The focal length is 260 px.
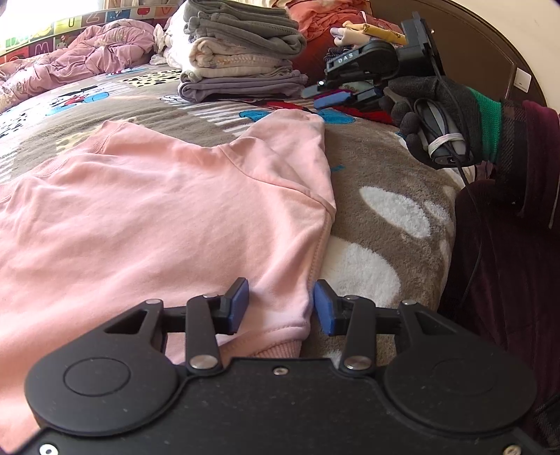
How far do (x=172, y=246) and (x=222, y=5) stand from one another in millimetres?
502

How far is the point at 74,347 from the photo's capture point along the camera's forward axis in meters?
0.052

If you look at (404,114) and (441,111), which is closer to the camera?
(441,111)

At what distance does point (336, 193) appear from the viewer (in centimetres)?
24.6

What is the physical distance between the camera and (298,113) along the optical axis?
13.81 inches

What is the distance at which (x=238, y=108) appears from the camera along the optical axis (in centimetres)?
43.3

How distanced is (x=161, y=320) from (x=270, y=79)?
538 mm

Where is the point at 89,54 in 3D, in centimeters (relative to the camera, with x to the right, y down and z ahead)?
(-102.5, -91.0, 87.1)

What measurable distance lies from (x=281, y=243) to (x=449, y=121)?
205 millimetres

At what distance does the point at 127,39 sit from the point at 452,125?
152.8cm

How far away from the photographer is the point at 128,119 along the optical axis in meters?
0.355

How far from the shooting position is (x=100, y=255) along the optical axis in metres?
0.142

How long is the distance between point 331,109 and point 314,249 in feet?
1.395

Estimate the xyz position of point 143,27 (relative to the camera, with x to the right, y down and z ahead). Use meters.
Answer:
(-0.784, -1.123, 1.004)

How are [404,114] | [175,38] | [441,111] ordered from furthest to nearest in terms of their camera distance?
[175,38] → [404,114] → [441,111]

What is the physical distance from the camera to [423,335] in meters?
0.066

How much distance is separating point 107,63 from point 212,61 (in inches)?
39.37

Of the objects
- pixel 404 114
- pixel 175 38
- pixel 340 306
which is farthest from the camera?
pixel 175 38

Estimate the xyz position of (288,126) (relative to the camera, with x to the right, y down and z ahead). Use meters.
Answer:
(0.009, -0.124, 0.312)

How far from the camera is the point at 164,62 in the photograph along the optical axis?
1.012 metres

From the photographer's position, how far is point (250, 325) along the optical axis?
0.130 meters

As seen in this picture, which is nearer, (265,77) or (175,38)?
(265,77)
